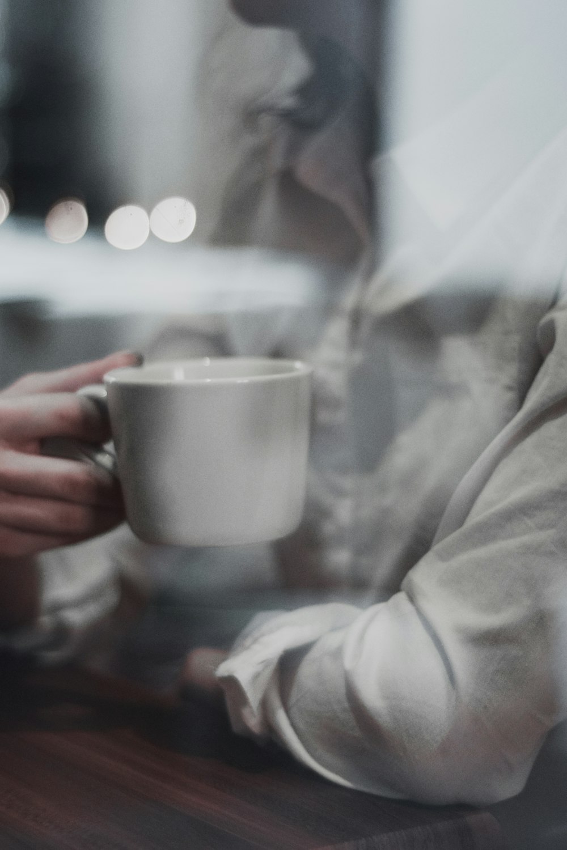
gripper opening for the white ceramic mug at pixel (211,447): 3.2 in.
